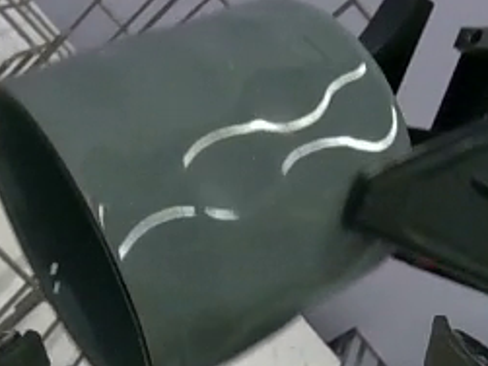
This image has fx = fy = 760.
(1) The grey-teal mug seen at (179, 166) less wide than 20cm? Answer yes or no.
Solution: yes
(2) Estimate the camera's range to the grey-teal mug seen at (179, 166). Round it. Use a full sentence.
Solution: The grey-teal mug seen at (179, 166) has a depth from the camera of 7in.
